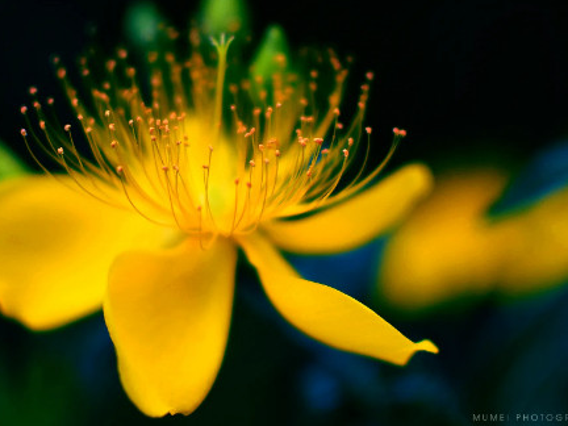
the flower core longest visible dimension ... 0.04 metres
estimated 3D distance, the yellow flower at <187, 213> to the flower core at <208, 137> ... 0.01 metres
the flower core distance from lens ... 0.14 metres
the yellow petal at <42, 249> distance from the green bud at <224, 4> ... 0.03 metres
